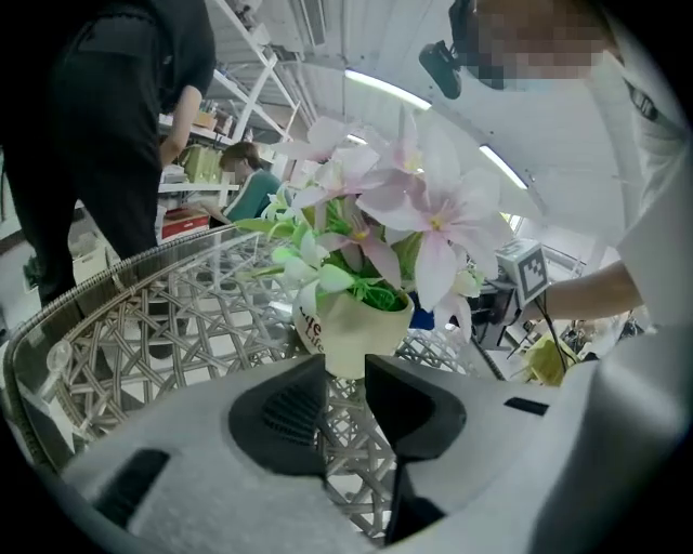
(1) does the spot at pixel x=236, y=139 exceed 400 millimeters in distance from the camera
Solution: Yep
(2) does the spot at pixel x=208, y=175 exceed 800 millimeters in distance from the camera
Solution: Yep
